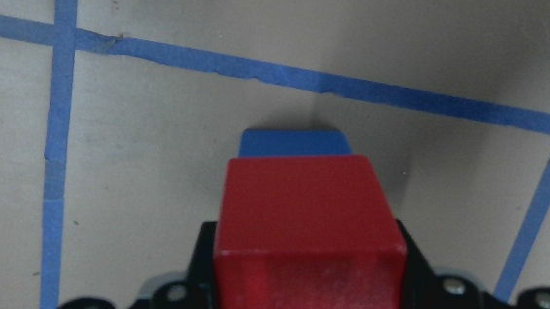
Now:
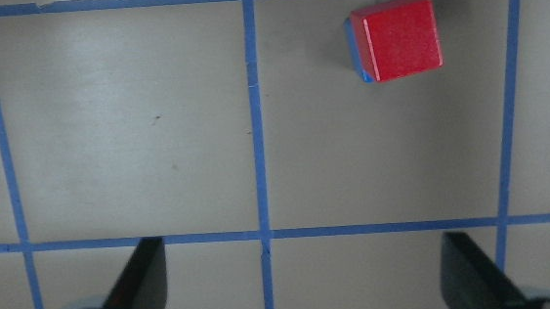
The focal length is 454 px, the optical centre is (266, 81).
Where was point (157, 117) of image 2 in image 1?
out of view
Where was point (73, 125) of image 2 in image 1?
out of view
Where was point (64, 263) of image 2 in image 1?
out of view
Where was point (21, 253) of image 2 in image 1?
out of view
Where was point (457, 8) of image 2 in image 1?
[453, 159]
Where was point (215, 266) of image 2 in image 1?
out of view
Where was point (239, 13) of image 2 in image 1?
[45, 68]
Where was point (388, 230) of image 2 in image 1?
out of view
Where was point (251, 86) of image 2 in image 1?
[49, 201]
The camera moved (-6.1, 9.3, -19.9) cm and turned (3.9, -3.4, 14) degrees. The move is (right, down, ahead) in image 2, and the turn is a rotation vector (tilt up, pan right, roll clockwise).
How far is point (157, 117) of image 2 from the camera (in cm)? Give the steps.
Match in image 1: out of view, so can't triangulate
Depth ≈ 43.4 cm
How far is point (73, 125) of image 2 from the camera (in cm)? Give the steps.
Match in image 1: out of view, so can't triangulate
Depth ≈ 43.6 cm
